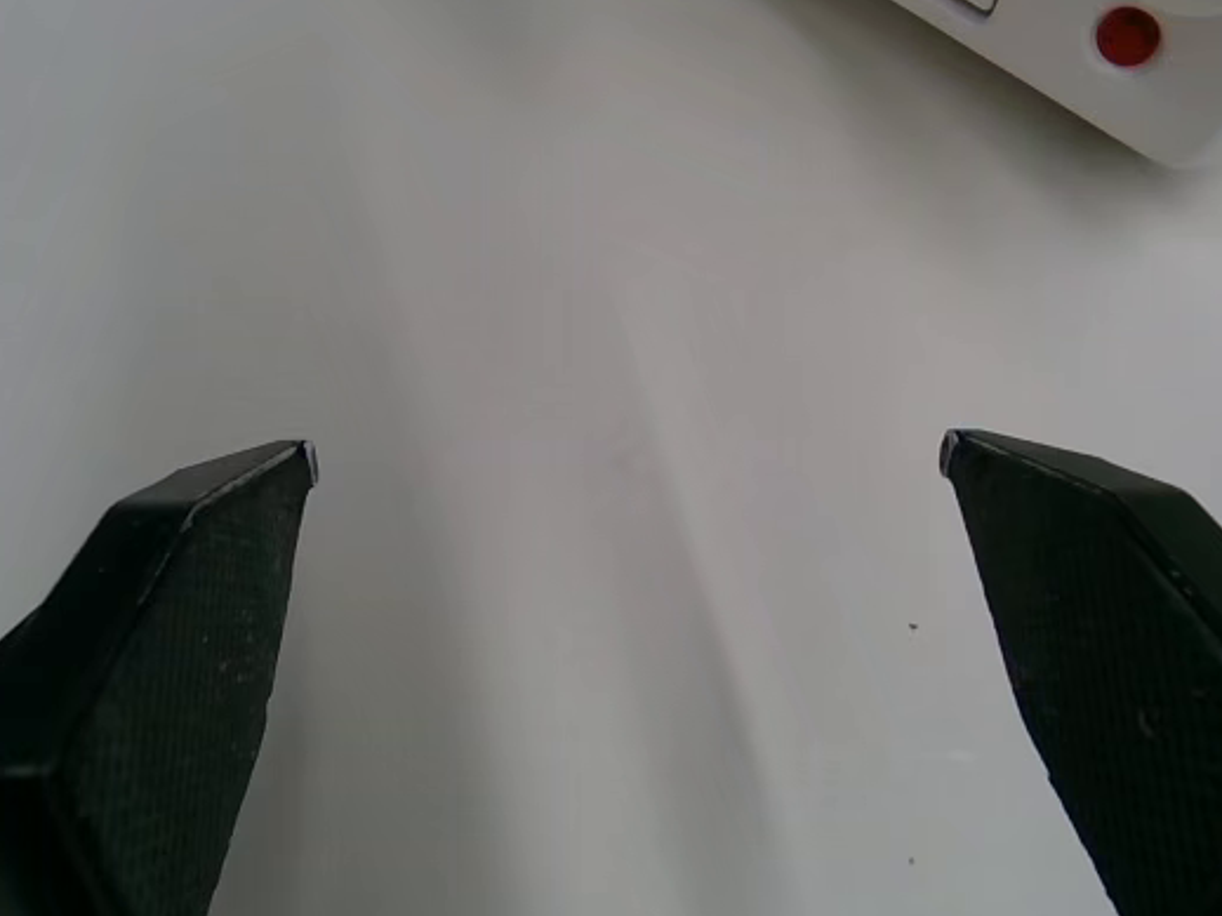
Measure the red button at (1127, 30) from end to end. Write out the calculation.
True size ≈ 1.1 cm
Edge pixels: (1127, 8), (1127, 67)
Size in pixels = 67 - 8 = 59 px
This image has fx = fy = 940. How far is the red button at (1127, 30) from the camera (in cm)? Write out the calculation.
Distance from the camera = focal length · true size / size in pixels = 940 · 1.1 / 59 = 17.5 cm
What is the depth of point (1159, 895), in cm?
6.5
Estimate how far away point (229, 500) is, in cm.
7.9
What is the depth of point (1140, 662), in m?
0.068
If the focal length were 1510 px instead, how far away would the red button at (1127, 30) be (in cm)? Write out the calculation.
Distance from the camera = focal length · true size / size in pixels = 1510 · 1.1 / 59 = 28.2 cm
